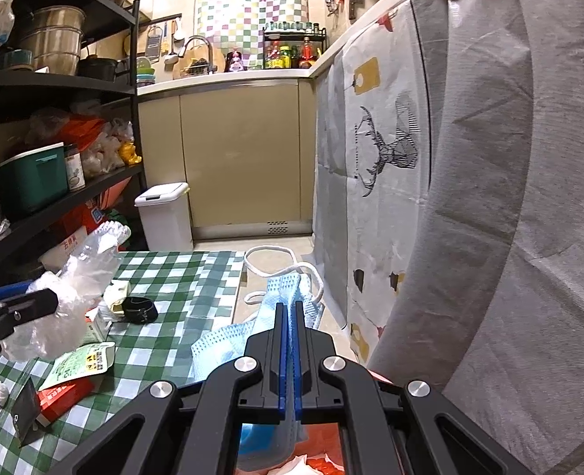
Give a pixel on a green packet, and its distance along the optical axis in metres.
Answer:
(81,360), 0.243 metres

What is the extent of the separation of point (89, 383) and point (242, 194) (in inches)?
43.82

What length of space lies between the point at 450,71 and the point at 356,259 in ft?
1.57

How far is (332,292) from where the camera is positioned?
92.4cm

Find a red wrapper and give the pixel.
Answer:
[63, 395]

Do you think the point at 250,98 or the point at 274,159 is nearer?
the point at 250,98

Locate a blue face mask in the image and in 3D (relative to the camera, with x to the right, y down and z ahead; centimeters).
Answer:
(288, 296), at (-0.2, 2.9, 13.3)

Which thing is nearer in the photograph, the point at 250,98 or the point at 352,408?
the point at 352,408

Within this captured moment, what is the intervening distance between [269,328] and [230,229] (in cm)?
127.1

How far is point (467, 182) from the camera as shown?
0.746 ft

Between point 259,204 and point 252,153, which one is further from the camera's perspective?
point 259,204

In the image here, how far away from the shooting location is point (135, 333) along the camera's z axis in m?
0.34

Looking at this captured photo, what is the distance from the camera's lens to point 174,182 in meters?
1.19

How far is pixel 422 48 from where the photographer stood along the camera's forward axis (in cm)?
27.1

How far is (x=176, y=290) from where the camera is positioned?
454mm

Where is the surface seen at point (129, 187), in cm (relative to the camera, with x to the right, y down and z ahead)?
(-76.9, -24.2, 110.3)

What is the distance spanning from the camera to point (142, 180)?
112.2 cm

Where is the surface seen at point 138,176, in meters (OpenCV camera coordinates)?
(-0.725, -0.296, 1.113)

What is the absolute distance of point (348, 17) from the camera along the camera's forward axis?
3.377ft

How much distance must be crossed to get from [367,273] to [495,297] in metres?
0.37
